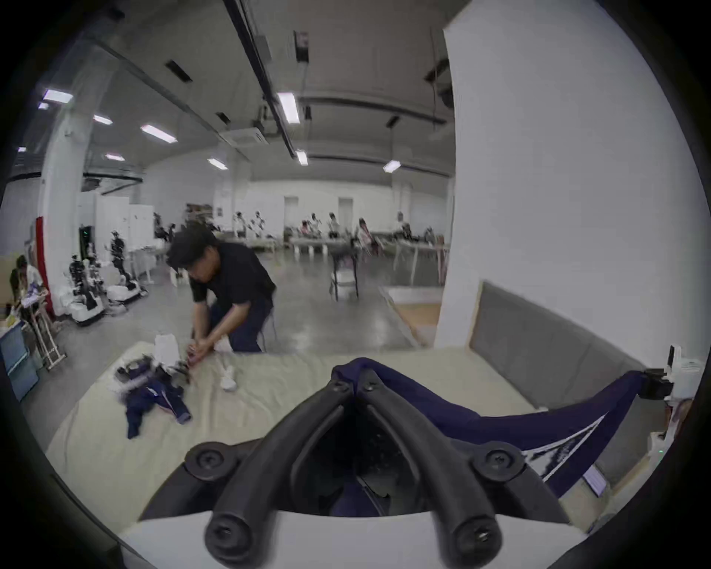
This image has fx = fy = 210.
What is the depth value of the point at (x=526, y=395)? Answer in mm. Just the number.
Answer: 626
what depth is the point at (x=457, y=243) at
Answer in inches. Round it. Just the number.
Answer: 53
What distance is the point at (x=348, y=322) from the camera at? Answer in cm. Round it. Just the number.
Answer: 245
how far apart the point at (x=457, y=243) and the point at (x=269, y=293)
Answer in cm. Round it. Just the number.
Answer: 129
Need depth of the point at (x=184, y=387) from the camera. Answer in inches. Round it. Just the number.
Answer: 24
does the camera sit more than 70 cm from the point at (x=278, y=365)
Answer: yes
